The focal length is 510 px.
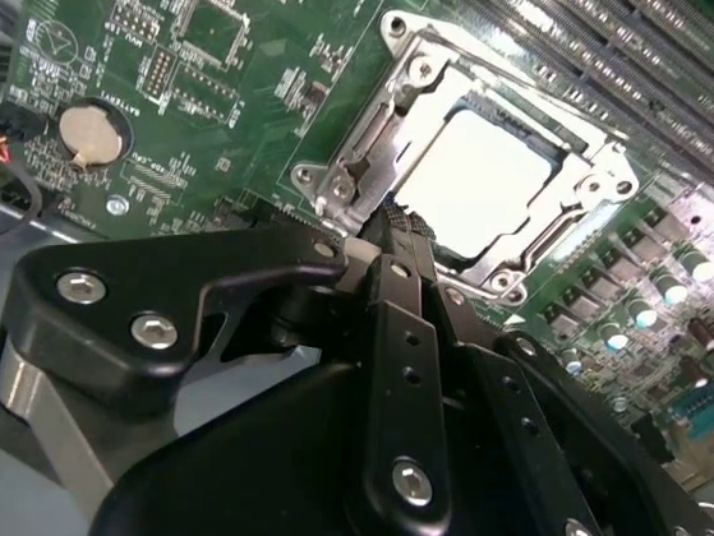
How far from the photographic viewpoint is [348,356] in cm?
9.8

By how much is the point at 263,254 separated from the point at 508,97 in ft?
0.323

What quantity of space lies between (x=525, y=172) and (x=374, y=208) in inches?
1.98

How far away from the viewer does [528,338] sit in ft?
0.395

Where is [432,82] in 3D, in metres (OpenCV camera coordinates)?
(0.022, -0.055, 0.149)

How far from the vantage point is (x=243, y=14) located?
0.146 meters

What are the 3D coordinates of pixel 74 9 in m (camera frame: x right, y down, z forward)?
(-0.083, -0.076, 0.147)

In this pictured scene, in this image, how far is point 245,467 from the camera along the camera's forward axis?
0.206 ft

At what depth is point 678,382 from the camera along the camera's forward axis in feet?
0.730

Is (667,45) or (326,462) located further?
(667,45)

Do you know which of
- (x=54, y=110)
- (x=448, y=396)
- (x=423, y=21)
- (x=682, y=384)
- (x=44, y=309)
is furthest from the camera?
(x=682, y=384)

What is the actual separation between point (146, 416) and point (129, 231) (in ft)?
0.446

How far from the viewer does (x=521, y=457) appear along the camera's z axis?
7.5 centimetres

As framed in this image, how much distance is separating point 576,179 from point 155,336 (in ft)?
0.468

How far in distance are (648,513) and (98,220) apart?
18.6cm

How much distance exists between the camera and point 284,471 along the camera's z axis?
0.212 ft

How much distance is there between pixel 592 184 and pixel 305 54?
0.334ft

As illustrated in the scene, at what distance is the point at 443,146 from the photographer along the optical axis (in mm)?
158

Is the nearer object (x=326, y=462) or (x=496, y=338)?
(x=326, y=462)

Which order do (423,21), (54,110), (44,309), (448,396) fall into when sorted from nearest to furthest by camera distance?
1. (44,309)
2. (448,396)
3. (423,21)
4. (54,110)

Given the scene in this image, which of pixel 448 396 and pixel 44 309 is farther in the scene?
pixel 448 396

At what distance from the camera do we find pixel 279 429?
0.070 meters

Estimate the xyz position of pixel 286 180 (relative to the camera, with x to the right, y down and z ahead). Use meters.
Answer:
(-0.024, -0.030, 0.175)
